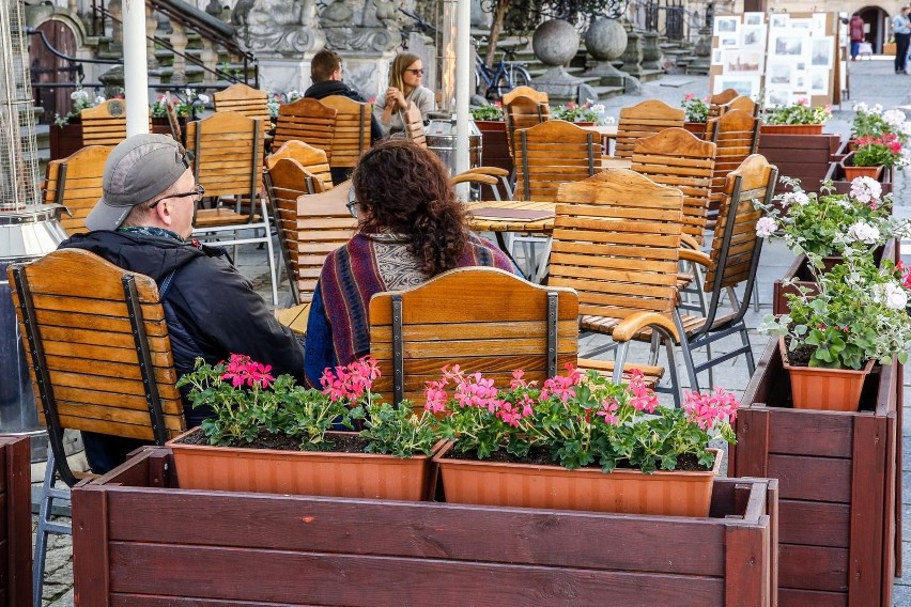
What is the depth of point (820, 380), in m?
5.596
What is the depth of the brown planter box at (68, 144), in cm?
1782.0
